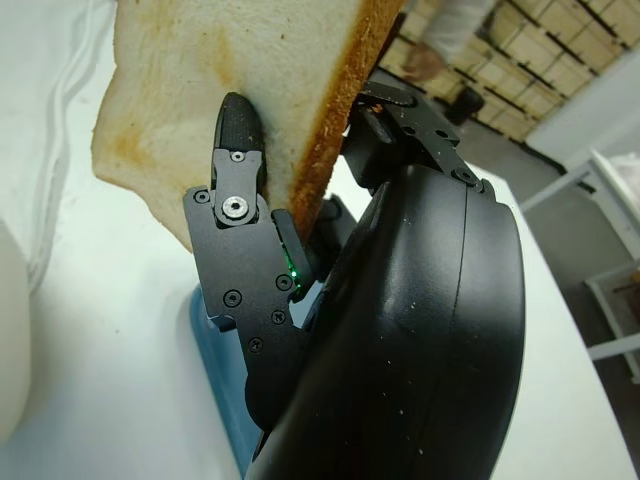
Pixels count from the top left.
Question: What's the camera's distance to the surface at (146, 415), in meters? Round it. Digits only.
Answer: 0.16

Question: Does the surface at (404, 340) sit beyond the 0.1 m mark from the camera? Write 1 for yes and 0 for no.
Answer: 0

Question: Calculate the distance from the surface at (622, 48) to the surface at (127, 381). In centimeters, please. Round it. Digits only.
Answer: 342

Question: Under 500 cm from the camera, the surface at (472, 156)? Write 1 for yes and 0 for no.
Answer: 1

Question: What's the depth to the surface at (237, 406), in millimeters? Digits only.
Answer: 183

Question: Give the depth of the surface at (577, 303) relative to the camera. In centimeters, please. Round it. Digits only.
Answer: 173

